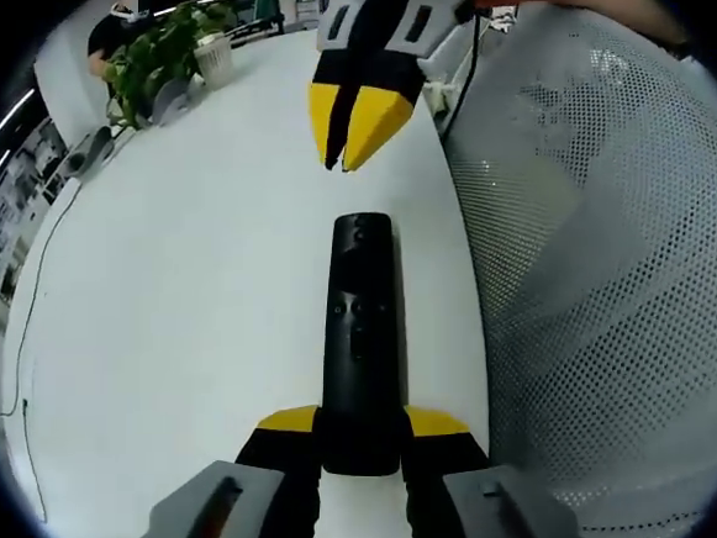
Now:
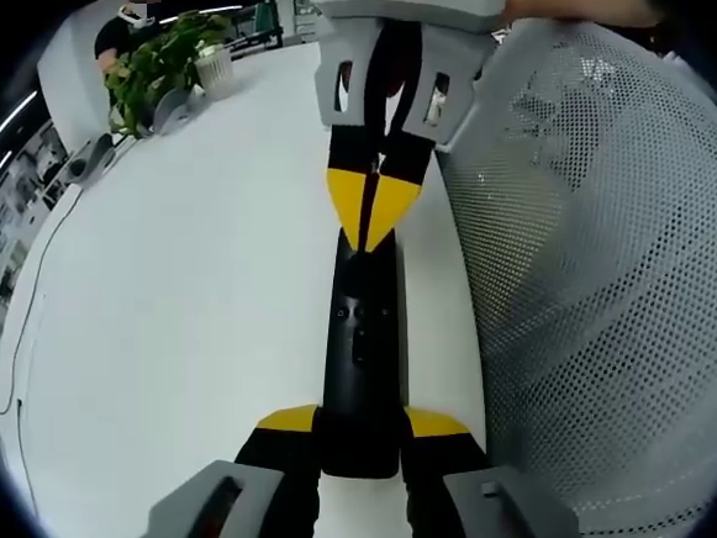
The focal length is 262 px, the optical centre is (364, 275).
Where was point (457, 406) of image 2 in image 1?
[458, 405]
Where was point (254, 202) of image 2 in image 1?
[252, 191]
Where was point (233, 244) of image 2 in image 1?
[230, 235]
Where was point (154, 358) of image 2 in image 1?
[152, 352]
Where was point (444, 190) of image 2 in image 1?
[449, 175]
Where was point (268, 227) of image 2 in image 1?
[265, 216]
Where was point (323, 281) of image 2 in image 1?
[321, 272]
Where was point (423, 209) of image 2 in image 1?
[426, 196]
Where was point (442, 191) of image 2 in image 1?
[447, 175]
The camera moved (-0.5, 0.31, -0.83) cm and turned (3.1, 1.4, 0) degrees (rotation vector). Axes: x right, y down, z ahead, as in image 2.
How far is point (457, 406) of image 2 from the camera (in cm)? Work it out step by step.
Same point in image 1: (458, 405)
Lens distortion: too large to triangulate
Depth ≈ 13.9 cm
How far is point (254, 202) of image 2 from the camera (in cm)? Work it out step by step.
Same point in image 1: (252, 191)
Lens distortion: too large to triangulate
Depth ≈ 22.8 cm
